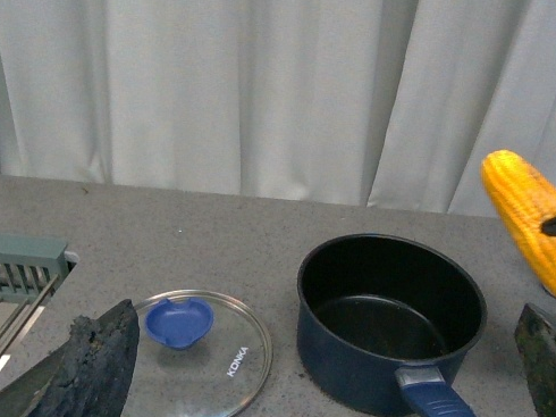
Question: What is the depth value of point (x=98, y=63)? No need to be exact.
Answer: 646 millimetres.

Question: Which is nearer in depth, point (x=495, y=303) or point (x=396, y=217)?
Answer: Point (x=495, y=303).

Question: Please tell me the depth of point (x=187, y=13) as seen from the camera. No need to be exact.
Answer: 585 millimetres.

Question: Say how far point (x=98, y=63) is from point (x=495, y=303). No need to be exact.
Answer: 615 millimetres.

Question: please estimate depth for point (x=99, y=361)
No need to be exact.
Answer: 79 millimetres.

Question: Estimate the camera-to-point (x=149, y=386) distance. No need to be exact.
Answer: 406 millimetres.

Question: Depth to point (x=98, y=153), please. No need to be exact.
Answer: 724 millimetres.

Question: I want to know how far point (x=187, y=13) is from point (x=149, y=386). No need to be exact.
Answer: 447 millimetres.

